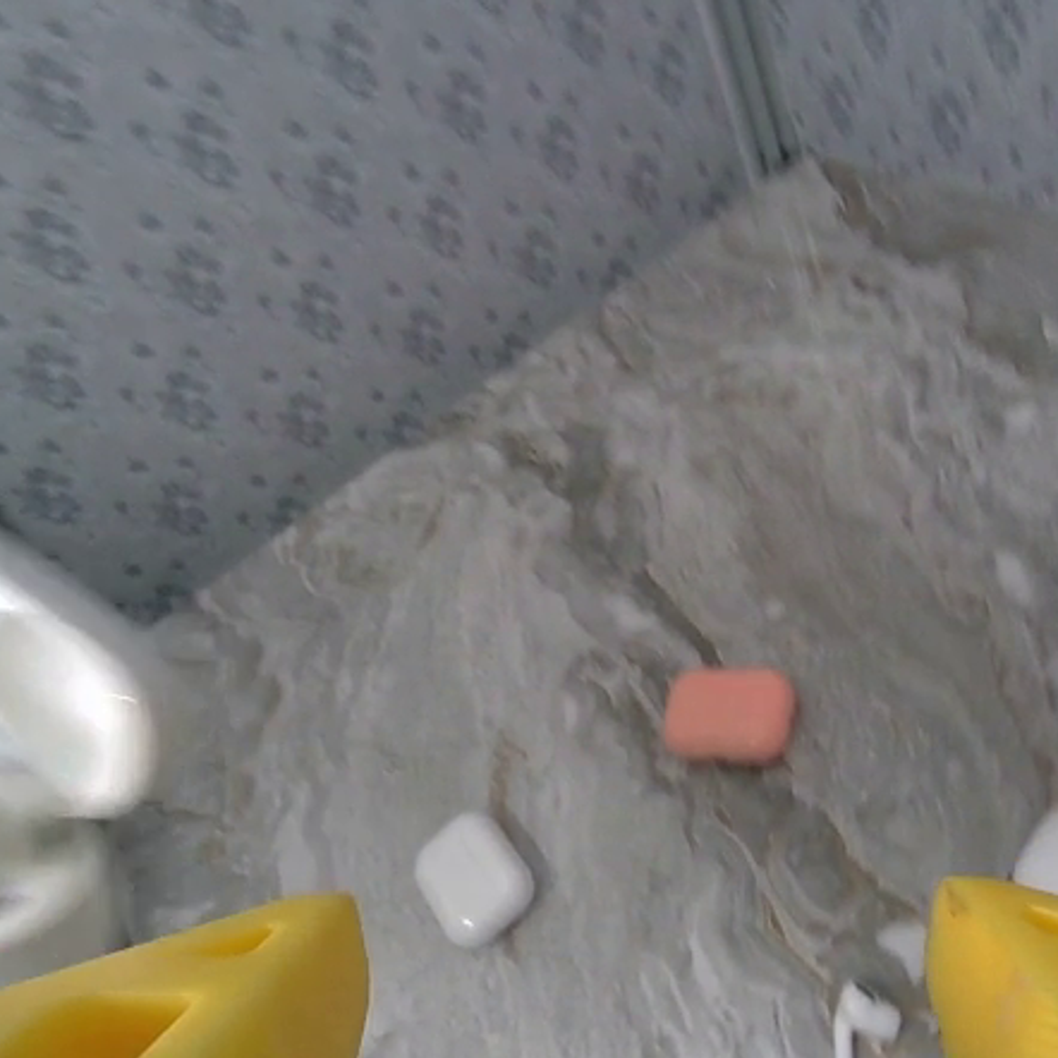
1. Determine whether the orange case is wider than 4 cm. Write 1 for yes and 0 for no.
1
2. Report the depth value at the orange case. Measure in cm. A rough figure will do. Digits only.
42
